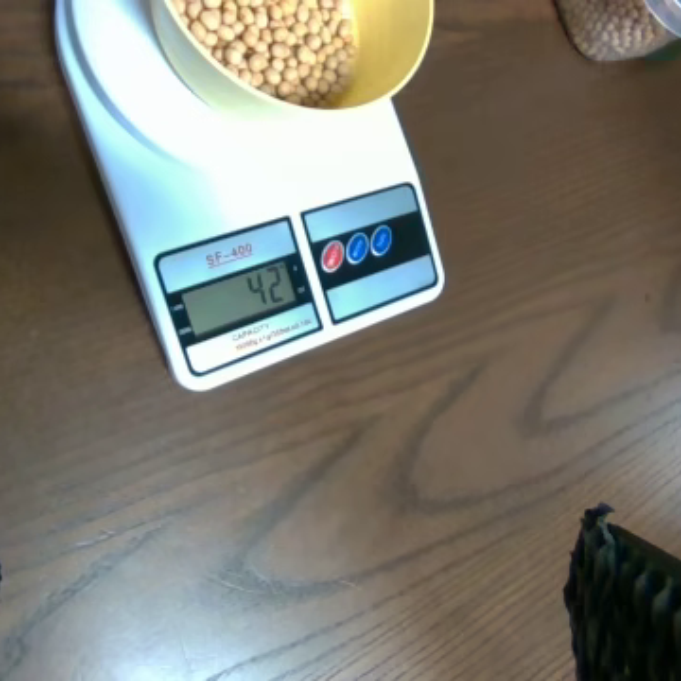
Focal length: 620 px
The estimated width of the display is two centimetres.
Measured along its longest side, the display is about five centimetres.
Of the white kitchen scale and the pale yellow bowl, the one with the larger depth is the white kitchen scale.
